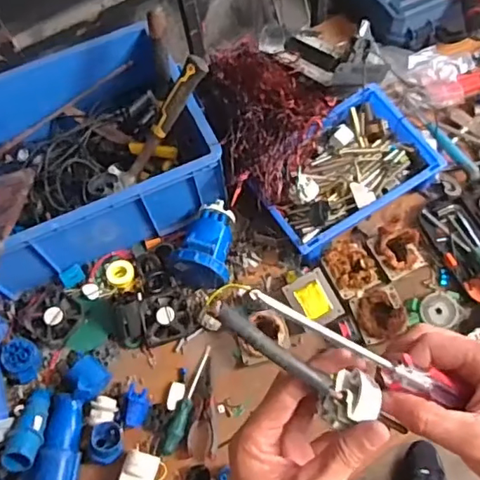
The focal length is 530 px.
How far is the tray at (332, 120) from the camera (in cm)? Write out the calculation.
Edges: (275, 221), (411, 122)
Actual size ≈ 30.5 cm
Apparent size = √((411 − 275)² + (221 − 122)²) = 168 px
Depth = focal length × actual size ÷ apparent size = 530 × 30.5 ÷ 168 = 96.2 cm
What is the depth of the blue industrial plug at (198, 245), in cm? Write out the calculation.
Edges: (204, 205), (204, 289)
Actual size ≈ 14.2 cm
Apparent size = 289 − 205 = 84 px
Depth = focal length × actual size ÷ apparent size = 530 × 14.2 ÷ 84 = 89.6 cm
